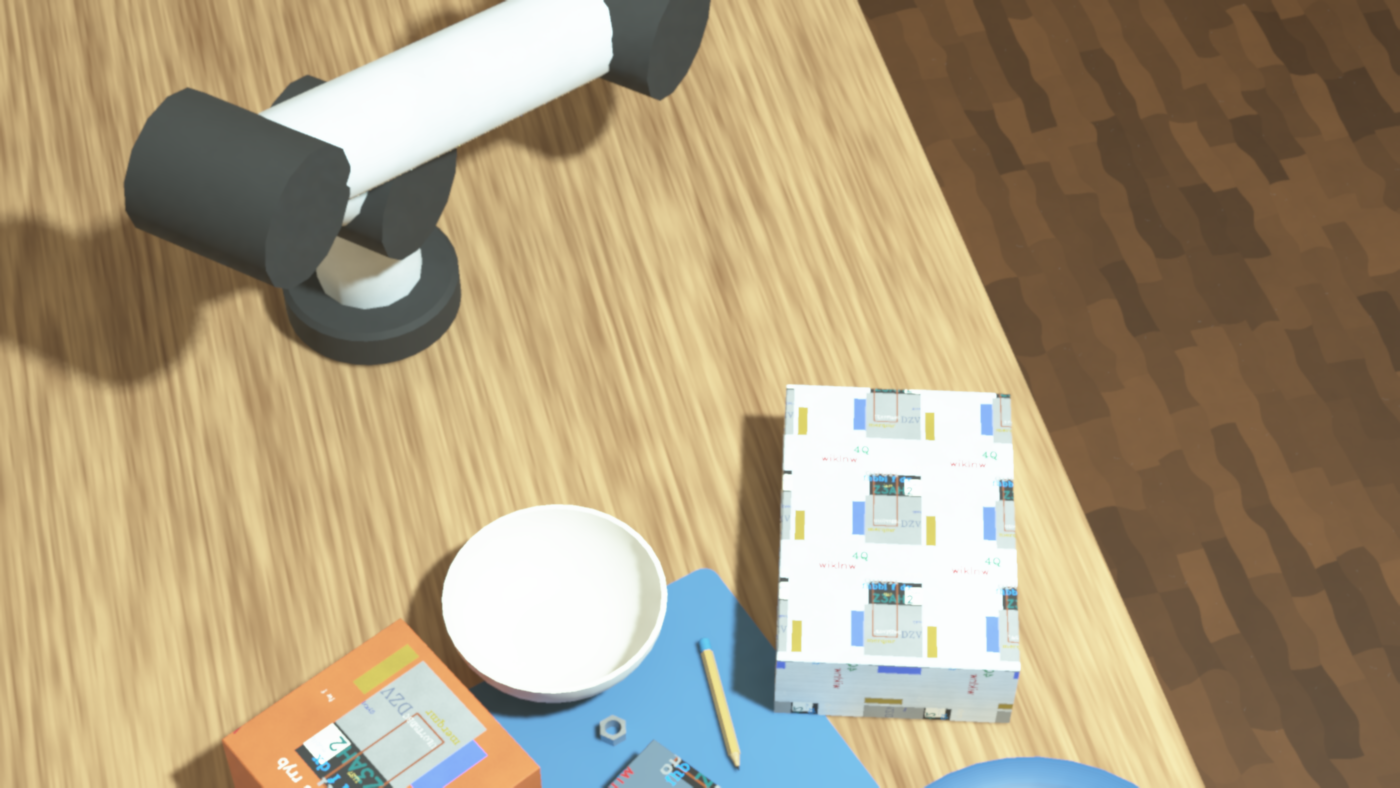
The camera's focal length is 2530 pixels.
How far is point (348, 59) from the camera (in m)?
1.98
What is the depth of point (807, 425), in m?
1.68
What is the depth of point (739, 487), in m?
1.73
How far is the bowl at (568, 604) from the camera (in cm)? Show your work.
Real size: about 14.3 cm
Edge pixels: (443, 604), (665, 604)
Apparent size = 665 - 443 = 222 px
Distance = focal length * real size / apparent size = 2530 * 14.3 / 222 = 163.0 cm
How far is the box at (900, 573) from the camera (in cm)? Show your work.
Real size: about 22.6 cm
Edge pixels: (895, 717), (907, 390)
Apparent size = sqrt((907 - 895)^2 + (717 - 390)^2) = 327 px
Distance = focal length * real size / apparent size = 2530 * 22.6 / 327 = 174.9 cm
